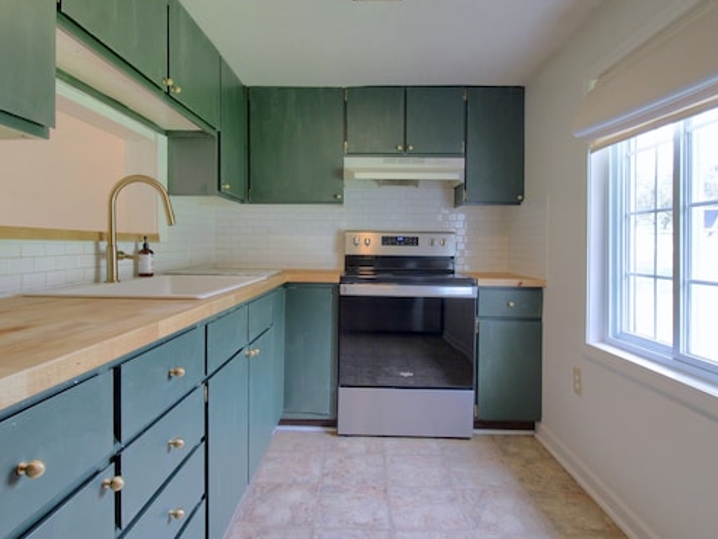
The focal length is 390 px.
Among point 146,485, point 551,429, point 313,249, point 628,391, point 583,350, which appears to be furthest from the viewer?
point 313,249

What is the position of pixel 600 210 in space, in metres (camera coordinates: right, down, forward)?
(1.09, -0.27, 1.80)

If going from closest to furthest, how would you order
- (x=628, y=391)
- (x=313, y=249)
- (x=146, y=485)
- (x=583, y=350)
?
(x=146, y=485), (x=628, y=391), (x=583, y=350), (x=313, y=249)

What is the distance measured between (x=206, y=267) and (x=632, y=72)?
94.8 inches

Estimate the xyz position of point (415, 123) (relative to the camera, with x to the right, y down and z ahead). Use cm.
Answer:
(36, -94, 252)

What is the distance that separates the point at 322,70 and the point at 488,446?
2371mm

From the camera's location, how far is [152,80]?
4.58 ft

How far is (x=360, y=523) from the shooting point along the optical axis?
5.17ft

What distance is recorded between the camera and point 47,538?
0.59m

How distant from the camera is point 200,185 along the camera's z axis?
6.75 ft

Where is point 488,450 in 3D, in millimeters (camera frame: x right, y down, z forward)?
(708, 995, 2178)

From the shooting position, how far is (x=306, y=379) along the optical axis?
91.5 inches

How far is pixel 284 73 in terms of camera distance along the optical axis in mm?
2348

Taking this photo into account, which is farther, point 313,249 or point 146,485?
point 313,249

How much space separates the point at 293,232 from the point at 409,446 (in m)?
1.59

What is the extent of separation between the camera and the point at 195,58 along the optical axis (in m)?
1.77

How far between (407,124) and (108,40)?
1.75 m

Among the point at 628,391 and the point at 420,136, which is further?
the point at 420,136

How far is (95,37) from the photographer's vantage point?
3.60ft

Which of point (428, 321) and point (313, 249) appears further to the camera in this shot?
point (313, 249)

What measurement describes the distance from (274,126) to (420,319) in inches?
61.1

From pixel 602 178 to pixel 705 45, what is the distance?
688 mm

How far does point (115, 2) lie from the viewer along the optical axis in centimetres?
118
